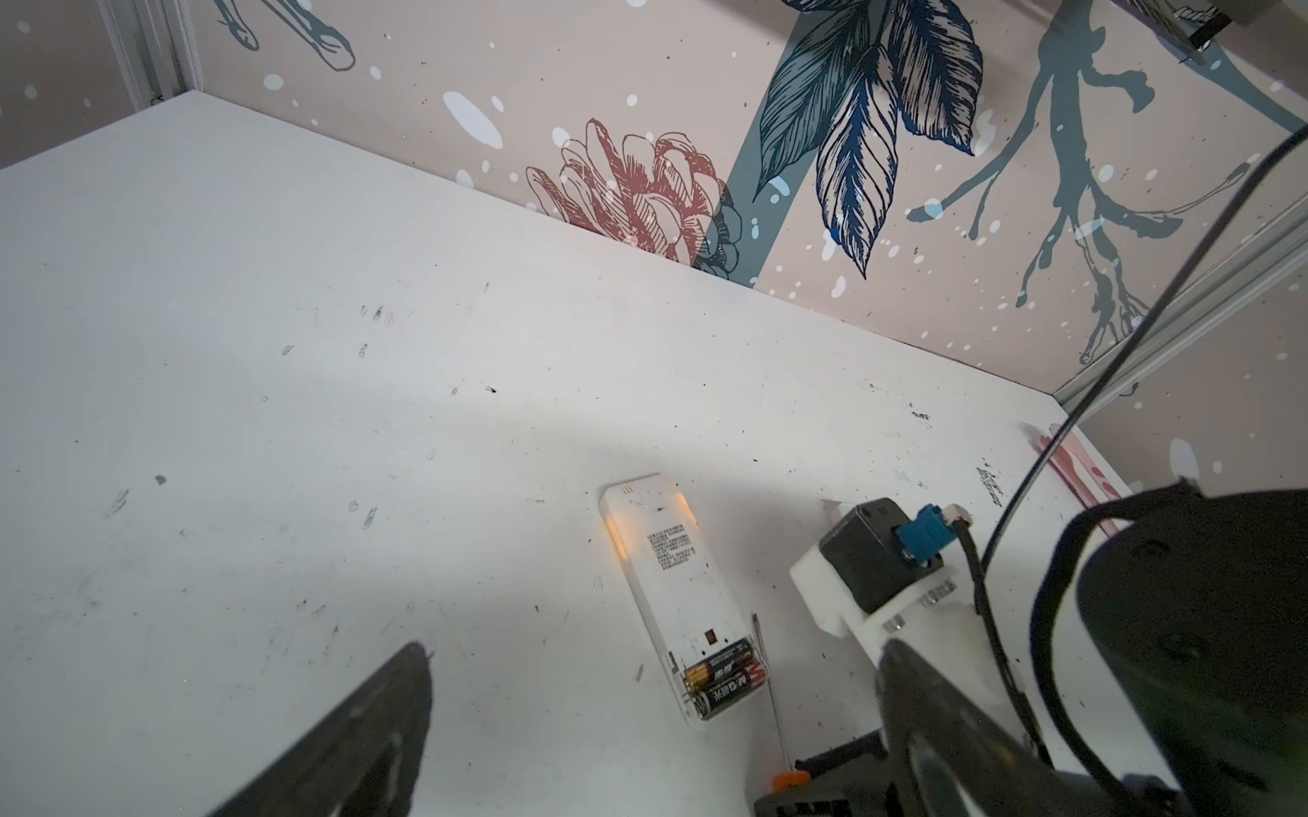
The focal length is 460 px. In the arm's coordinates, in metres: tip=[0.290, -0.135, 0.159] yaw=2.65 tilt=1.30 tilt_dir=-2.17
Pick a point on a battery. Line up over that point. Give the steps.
Battery: pixel (729, 659)
Where the gripper would land: (515, 794)
Error right in the image ≈ 0.100 m
Error up in the image ≈ 0.056 m
Image right, in the arm's axes = (cos(yaw), sin(yaw)) = (cos(2.65), sin(2.65)) = (-0.882, 0.472)
Image up, in the arm's axes = (-sin(yaw), cos(yaw)) = (-0.472, -0.882)
Move = error right * image right + error up * image up = 0.100 * (-0.882, 0.472) + 0.056 * (-0.472, -0.882) = (-0.115, -0.002) m
Goal = tip + move = (0.290, -0.135) + (-0.115, -0.002) = (0.175, -0.137) m
Distance to move = sqrt((-0.115)^2 + (-0.002)^2) = 0.115 m
Lined up before the move (within 0.02 m)? 0.115 >= 0.02, so no
